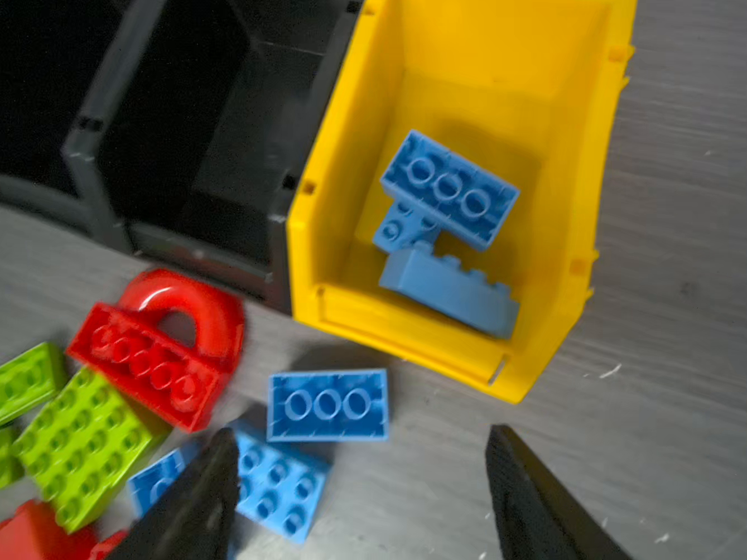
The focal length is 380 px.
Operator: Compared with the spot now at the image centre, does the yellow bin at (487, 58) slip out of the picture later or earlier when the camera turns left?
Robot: Earlier.
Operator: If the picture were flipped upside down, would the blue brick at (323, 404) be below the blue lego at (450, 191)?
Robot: No.
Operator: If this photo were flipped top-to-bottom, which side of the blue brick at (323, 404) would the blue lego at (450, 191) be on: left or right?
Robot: Right.
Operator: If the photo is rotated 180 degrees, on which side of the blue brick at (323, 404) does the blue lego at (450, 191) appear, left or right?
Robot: Left.
